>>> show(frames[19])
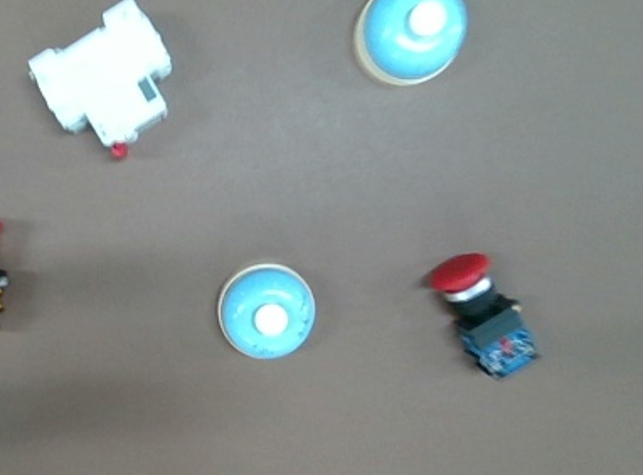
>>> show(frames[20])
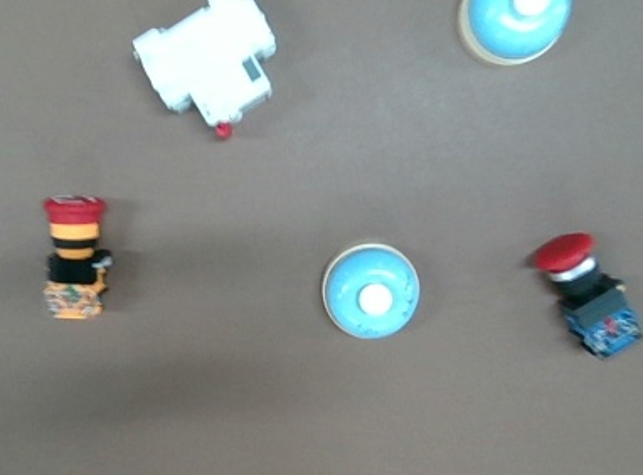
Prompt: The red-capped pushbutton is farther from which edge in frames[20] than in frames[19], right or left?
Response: left

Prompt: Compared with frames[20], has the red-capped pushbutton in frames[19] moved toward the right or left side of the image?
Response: left

